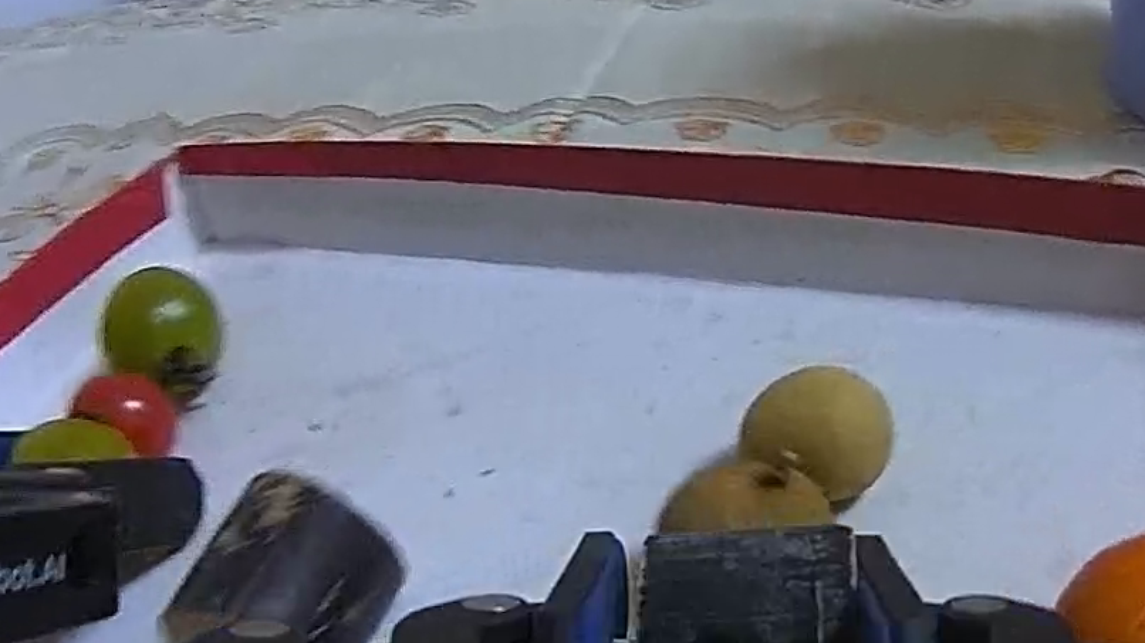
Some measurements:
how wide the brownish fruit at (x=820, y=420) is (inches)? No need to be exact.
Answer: About 1 in.
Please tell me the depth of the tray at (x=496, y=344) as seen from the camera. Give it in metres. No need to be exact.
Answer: About 0.26 m.
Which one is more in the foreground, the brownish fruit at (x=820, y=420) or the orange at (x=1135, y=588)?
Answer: The orange.
